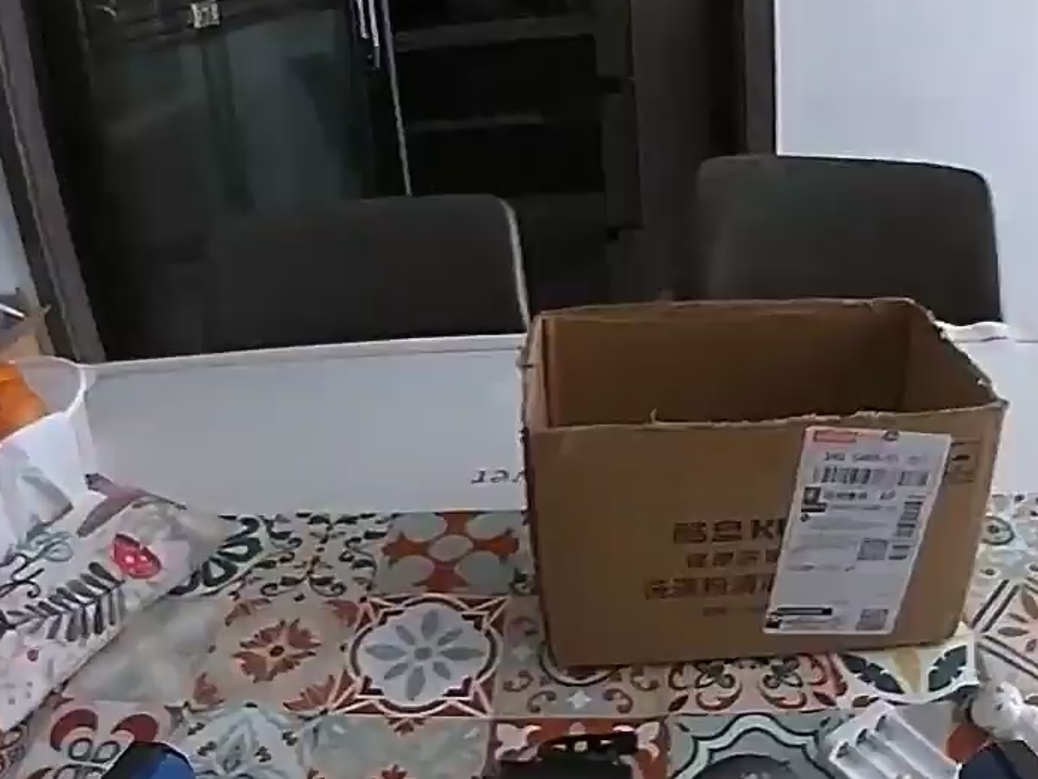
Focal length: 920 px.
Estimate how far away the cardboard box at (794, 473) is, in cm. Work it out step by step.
Real size: about 23.5 cm
Endpoints: (529, 491), (994, 460)
Size in the image = sqrt((994 - 529)^2 + (491 - 460)^2) = 466 px
Depth = focal length * real size / size in the image = 920 * 23.5 / 466 = 46.4 cm
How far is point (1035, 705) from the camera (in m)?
0.455
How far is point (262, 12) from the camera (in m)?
1.568
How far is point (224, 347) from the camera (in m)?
0.976
